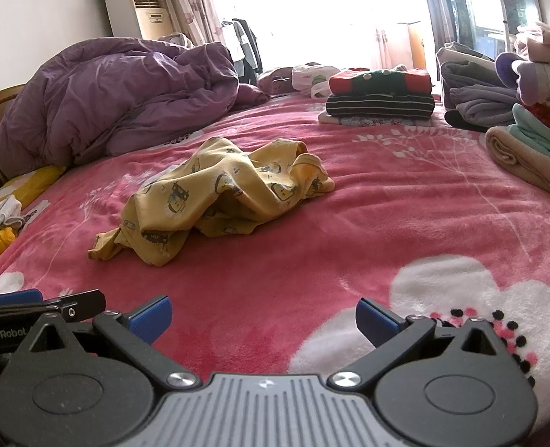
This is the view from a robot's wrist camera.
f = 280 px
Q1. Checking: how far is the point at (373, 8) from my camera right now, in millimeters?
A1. It's roughly 2497 mm from the lens.

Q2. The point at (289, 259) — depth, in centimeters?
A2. Around 25 cm.

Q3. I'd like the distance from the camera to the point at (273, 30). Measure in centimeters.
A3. Depth: 281 cm.

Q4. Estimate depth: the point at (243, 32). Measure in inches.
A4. Its depth is about 99 in.

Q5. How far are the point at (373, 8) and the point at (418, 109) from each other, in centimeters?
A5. About 331 cm apart.

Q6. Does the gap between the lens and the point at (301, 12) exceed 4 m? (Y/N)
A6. N

